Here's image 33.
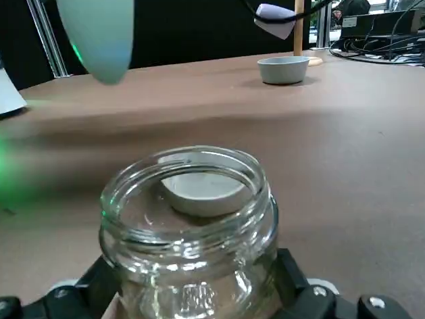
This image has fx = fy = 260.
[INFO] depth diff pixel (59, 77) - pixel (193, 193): 37 inches
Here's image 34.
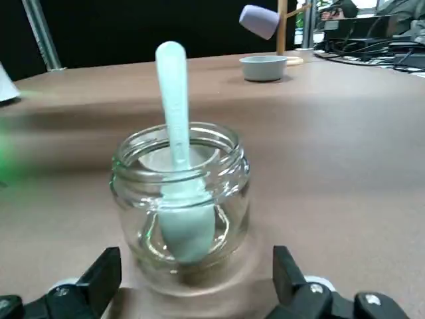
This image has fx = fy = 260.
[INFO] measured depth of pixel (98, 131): 15 inches
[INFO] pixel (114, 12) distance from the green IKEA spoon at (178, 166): 46 inches
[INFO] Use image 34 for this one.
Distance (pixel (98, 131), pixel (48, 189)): 6 inches
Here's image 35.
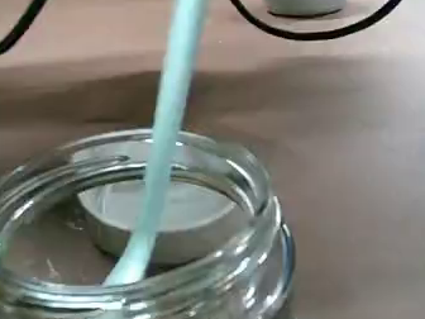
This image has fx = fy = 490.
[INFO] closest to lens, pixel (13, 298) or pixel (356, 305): pixel (13, 298)
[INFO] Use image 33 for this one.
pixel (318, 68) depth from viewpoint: 28 inches
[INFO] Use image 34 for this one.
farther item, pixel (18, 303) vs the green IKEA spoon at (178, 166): the green IKEA spoon at (178, 166)
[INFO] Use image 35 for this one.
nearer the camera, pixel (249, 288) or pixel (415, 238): pixel (249, 288)
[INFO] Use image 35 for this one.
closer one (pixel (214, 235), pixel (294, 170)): pixel (214, 235)
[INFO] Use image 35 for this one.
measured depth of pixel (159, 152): 6 inches
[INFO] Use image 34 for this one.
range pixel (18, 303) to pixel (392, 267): 7 inches
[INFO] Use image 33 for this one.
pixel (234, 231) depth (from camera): 5 inches
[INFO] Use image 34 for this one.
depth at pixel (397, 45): 30 inches
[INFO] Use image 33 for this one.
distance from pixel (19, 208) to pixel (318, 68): 29 inches
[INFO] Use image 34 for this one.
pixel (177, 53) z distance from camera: 6 inches
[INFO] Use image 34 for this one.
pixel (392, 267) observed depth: 6 inches
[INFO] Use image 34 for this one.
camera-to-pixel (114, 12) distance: 42 inches
